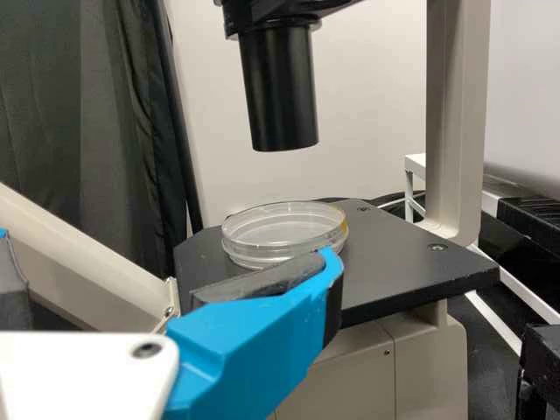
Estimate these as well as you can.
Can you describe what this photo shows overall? A clear, round lidded dish sits on the flat black stage of a microscope, beneath a black cylinder. A blue and black gripper reaches in from the bottom of the view. Behind it are a pale wall and a dark curtain on the left.
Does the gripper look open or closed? It's hard to tell, because the view doesn't clearly show the gap between its jaws.
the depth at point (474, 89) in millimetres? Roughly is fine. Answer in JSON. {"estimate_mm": 274}
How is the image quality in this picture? It is evenly lit and clear enough to make out the main objects, though a little soft.
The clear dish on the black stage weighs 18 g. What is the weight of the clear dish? 18 g
